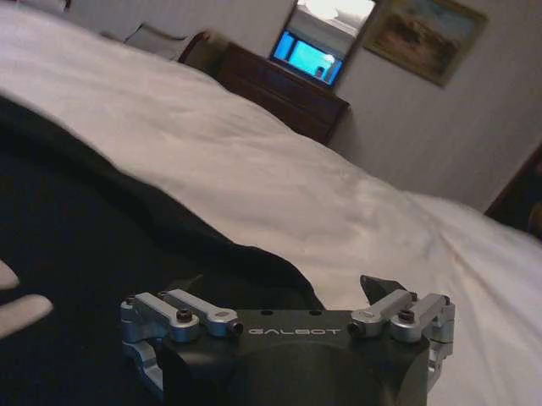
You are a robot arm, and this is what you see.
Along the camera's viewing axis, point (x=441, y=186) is 3.1 meters out.
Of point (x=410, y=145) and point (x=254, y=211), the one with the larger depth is point (x=410, y=145).
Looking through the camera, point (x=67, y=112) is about 0.4 meters away.
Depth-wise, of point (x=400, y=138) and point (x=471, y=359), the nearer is point (x=471, y=359).
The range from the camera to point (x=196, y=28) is 3.3 meters.
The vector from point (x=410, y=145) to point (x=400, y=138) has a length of 0.1 meters.
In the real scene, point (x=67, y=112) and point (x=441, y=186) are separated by 3.3 meters, point to point.
